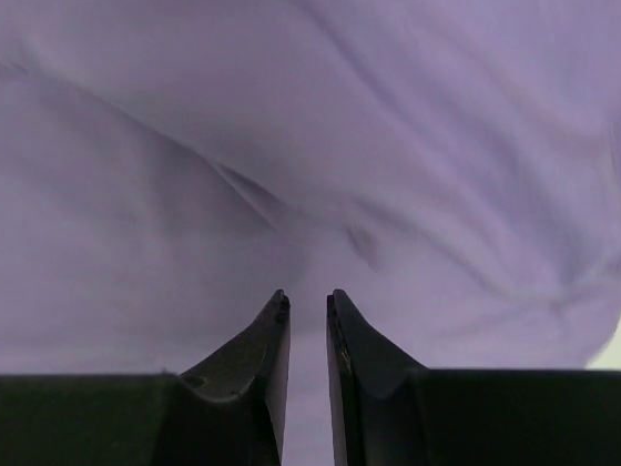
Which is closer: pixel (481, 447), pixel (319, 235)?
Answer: pixel (481, 447)
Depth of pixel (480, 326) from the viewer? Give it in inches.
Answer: 8.0 in
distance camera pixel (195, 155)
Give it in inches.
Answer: 6.1 in
